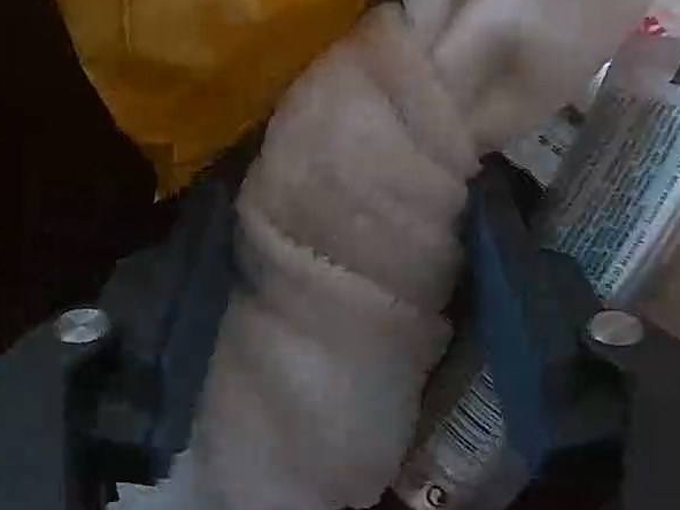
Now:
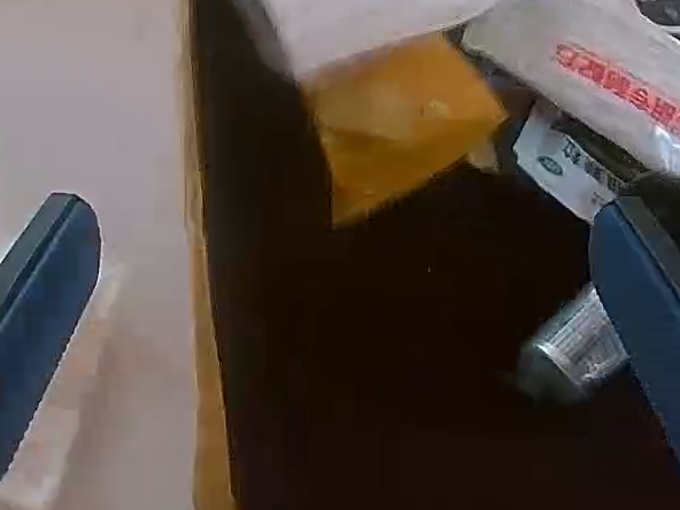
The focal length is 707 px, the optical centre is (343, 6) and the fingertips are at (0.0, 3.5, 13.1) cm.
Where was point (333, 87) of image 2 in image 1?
out of view
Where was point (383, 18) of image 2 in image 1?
out of view
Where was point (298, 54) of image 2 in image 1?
out of view
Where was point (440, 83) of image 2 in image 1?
out of view
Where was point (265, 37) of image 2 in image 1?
out of view
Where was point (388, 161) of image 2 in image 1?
[195, 99]
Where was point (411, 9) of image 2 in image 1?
out of view
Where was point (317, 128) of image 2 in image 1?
[76, 52]
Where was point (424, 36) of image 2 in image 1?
out of view
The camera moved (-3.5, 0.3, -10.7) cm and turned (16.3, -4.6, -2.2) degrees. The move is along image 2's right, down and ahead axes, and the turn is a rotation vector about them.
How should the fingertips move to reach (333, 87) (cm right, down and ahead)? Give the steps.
Match in image 1: out of view, so can't triangulate
Depth by eye ≈ 22.8 cm
Right of the camera = (x − centre x) × depth ÷ focal length = (333 − 343) × 22.8 ÷ 707 = -0.3 cm
Down from the camera = (y − centre y) × depth ÷ focal length = (87 − 6) × 22.8 ÷ 707 = 2.6 cm
Offset = (right, down, depth) − fingertips = (-0.3, 2.6, 22.8) − (0.0, 3.5, 13.1) = (-0.3, -0.9, 9.7) cm
Would the fingertips close on that exact spot? no
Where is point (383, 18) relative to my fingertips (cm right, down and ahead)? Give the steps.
Match in image 1: out of view, so can't triangulate
Depth by eye ≈ 22.8 cm
Right of the camera = (x − centre x) × depth ÷ focal length = (383 − 343) × 22.8 ÷ 707 = 1.3 cm
Down from the camera = (y − centre y) × depth ÷ focal length = (18 − 6) × 22.8 ÷ 707 = 0.4 cm
Offset = (right, down, depth) − fingertips = (1.3, 0.4, 22.8) − (0.0, 3.5, 13.1) = (1.3, -3.1, 9.7) cm
Would the fingertips close on that exact spot? no
